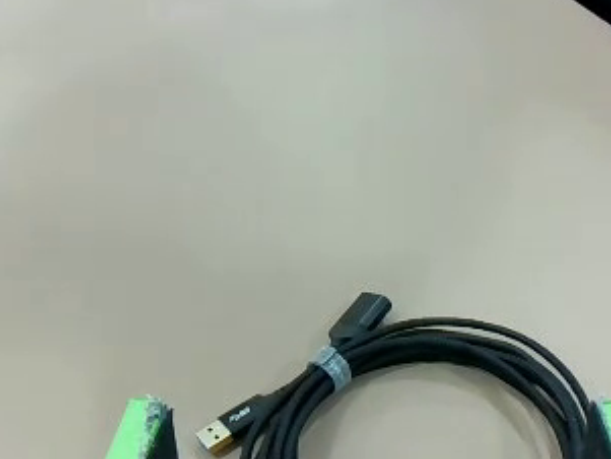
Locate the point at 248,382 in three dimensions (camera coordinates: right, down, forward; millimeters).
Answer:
(-27, 71, 335)

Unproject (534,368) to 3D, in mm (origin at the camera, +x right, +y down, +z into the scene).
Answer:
(105, 64, 322)

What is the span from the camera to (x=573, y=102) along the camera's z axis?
0.466 metres

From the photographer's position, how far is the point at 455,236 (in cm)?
39.1

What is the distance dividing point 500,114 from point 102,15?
0.313 meters

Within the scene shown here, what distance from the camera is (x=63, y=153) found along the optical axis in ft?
1.444

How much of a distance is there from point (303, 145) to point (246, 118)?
0.044 meters

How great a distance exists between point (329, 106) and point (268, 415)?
22.2 centimetres

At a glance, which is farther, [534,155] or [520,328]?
[534,155]

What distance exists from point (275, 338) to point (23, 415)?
127 mm

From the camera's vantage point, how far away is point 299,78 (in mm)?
483

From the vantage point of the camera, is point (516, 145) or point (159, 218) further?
point (516, 145)

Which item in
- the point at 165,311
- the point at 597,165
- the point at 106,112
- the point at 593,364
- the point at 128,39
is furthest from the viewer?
the point at 128,39

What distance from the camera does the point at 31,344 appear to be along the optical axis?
13.70 inches

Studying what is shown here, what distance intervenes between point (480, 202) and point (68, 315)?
0.765 ft

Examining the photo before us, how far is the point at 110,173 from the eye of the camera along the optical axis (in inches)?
16.83

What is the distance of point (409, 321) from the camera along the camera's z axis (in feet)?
1.110

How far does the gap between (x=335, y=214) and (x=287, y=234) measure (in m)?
0.030

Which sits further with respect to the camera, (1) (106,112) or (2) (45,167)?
(1) (106,112)

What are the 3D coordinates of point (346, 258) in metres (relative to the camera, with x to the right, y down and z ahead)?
(0.021, 0.015, 0.381)

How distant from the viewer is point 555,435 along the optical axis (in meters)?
0.311

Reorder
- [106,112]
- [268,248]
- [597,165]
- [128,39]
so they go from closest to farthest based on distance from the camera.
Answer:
[268,248] < [597,165] < [106,112] < [128,39]

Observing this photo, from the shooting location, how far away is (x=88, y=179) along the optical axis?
0.424 m
